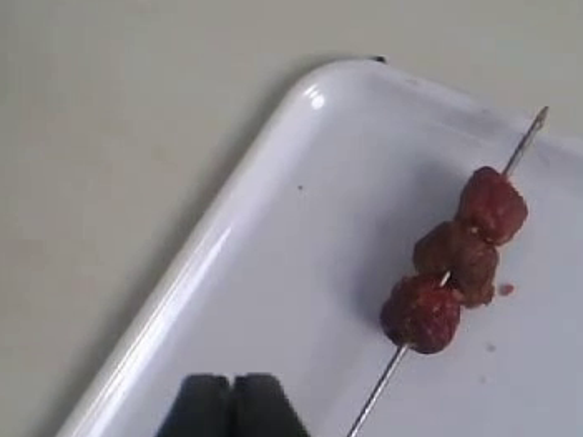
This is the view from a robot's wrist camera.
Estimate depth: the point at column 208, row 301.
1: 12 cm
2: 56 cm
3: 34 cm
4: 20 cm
3
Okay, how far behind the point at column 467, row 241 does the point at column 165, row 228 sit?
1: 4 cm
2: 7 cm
2
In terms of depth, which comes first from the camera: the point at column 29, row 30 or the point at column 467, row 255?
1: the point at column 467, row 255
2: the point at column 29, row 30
1
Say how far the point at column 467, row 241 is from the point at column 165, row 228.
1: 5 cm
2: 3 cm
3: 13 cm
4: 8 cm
3
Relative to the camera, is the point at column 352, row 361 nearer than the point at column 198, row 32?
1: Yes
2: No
1
